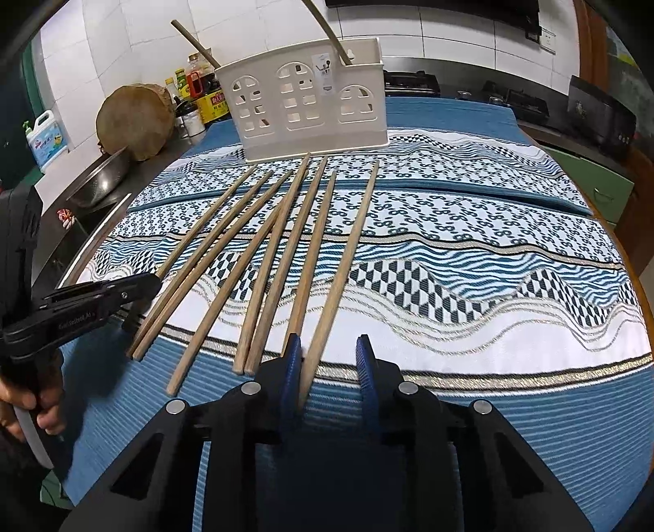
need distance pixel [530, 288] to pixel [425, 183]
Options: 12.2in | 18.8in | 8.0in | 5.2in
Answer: 5.2in
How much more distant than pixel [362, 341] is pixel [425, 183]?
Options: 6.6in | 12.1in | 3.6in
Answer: 3.6in
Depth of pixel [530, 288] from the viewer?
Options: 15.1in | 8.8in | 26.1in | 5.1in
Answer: 5.1in
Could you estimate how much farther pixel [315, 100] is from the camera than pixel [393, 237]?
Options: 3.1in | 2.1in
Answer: 2.1in
